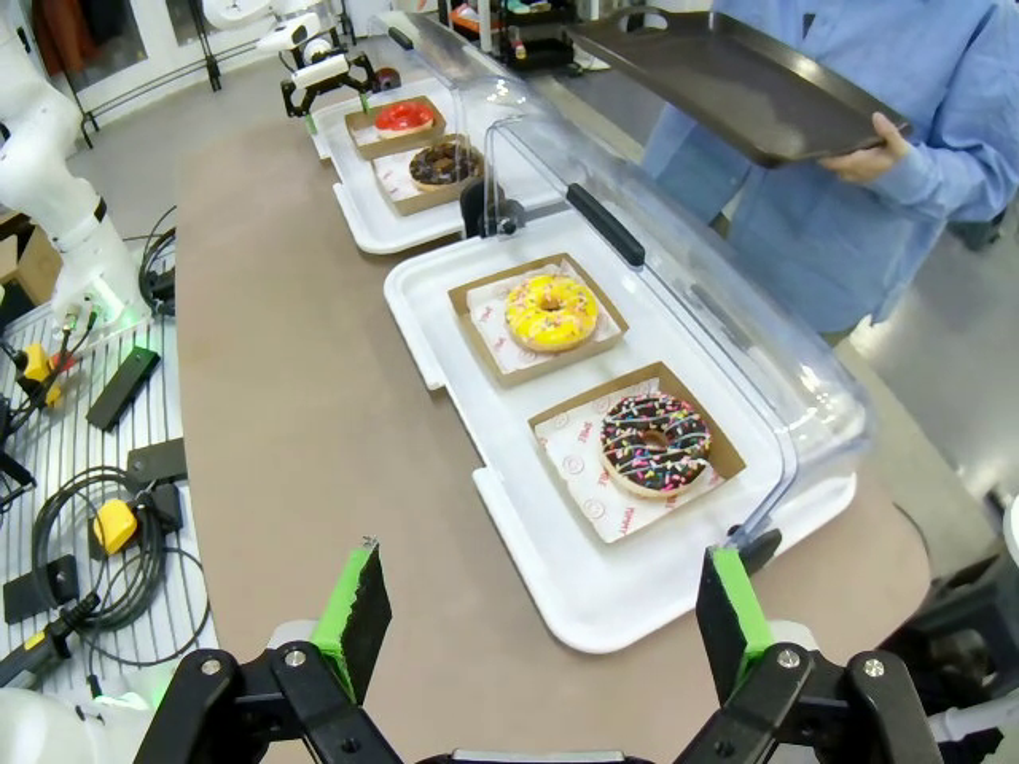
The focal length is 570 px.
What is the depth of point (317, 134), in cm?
81.0
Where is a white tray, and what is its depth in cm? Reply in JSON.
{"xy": [602, 596], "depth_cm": 42.0}
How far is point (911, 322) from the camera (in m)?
1.789
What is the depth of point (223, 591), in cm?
43.6
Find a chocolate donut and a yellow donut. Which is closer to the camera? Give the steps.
Chocolate donut: at (656, 441), depth ≈ 45.9 cm
Yellow donut: at (550, 311), depth ≈ 56.6 cm
Depths: 45.9 < 56.6
Closer to the camera: chocolate donut
